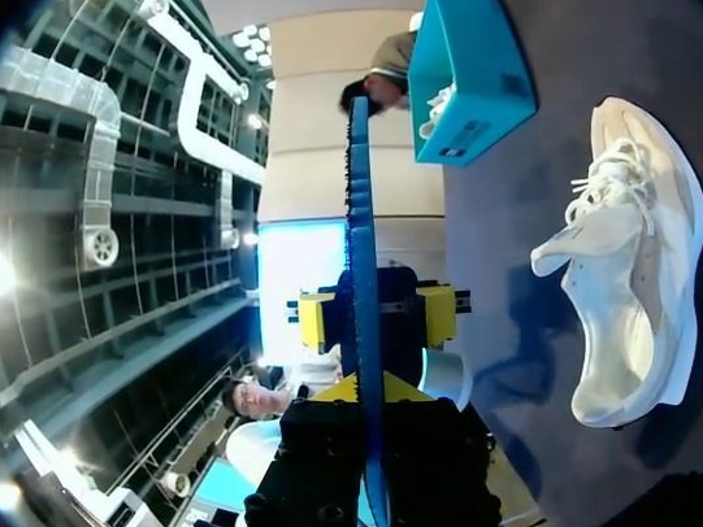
Looking through the camera, the point at (230, 351) is about 7.12 m away.
Taking depth into account, the point at (468, 208) and the point at (345, 146) are 1.75 m apart.
The distance from the camera to the point at (260, 252) comes out to 1.91 m.
The range offset of the point at (152, 200) beyond the point at (276, 127) is 2.18 m.
Seen from the camera, the point at (345, 146) lies at a depth of 2.16 m.
The distance from the point at (230, 351) to the point at (152, 200) is 4.71 m.
The z-distance from the camera to the point at (468, 208) is 0.67 m.
The estimated depth of the point at (377, 192) from the camera is 2.08 m.
